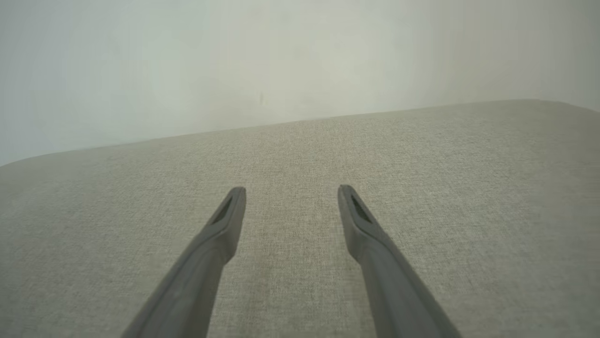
In camera coordinates, the spot at pixel 196,19 has a depth of 42 cm.
Straight-line distance, the spot at pixel 108,56 to the spot at pixel 544,86: 85 cm.
The spot at pixel 289,107 lies at roughly 49 cm from the camera.
Judging by eye, the spot at pixel 356,157 is 22 cm from the camera.
The distance between the lens and the spot at pixel 299,225 is 15 cm.
